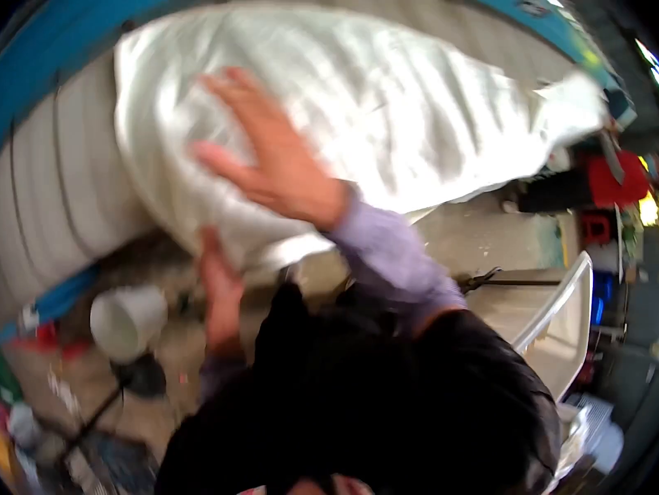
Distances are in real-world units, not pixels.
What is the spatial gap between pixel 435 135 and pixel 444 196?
0.365 feet

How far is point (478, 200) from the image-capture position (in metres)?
1.48

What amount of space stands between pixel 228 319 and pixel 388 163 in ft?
1.07

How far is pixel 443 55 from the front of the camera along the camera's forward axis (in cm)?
30.7

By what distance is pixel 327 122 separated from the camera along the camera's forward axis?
0.966ft

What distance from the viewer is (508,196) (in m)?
1.51

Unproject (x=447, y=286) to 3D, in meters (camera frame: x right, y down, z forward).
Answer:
(0.147, 0.047, 0.288)

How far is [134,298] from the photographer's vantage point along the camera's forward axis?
70.4 cm

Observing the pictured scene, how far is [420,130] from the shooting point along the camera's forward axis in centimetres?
33.8

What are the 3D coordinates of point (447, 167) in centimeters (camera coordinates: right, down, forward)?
(19.9, -13.5, 37.8)

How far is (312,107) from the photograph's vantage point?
276mm

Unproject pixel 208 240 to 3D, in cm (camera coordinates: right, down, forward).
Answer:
(-14.9, -1.0, 28.8)

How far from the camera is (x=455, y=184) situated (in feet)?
1.32

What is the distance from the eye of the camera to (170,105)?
22.1cm
